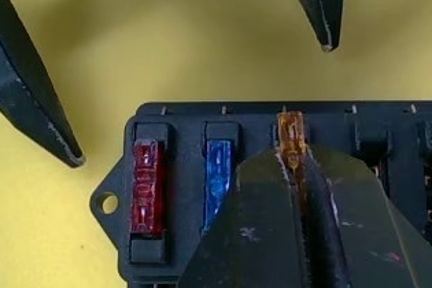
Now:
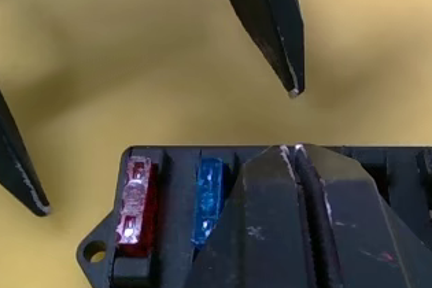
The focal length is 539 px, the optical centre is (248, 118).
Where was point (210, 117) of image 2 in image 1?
[235, 53]
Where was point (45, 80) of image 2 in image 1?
[66, 0]
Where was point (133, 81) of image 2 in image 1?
[157, 6]
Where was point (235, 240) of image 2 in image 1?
on the gripper
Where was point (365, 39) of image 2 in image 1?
out of view
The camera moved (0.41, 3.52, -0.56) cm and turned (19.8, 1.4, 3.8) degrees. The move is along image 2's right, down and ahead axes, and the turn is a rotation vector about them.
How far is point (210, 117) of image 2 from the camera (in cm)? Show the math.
Match in image 1: (235, 53)
Lens distortion: small
With the camera's turn undone = (235, 53) rotated by (-19.8, -1.4, -3.8) degrees = (223, 243)
Disparity in y = 243 - 117 = 126 px
Pixels from centre = 243 - 118 = 125 px
Depth = (focal length × move down - pixels from centre × move ahead) / disparity = (539 × 3.52 - 125 × (-0.56)) / 126 = (1897.28 - (-70)) / 126 = 1967.28 / 126 = 15.6 cm
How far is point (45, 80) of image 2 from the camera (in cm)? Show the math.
Match in image 1: (66, 0)
Lens distortion: small
With the camera's turn undone = (66, 0) rotated by (-19.8, -1.4, -3.8) degrees = (52, 201)
Disparity in y = 201 - 80 = 121 px
Pixels from centre = 201 - 118 = 83 px
Depth = (focal length × move down - pixels from centre × move ahead) / disparity = (539 × 3.52 - 83 × (-0.56)) / 121 = (1897.28 - (-46.48)) / 121 = 1943.76 / 121 = 16.1 cm
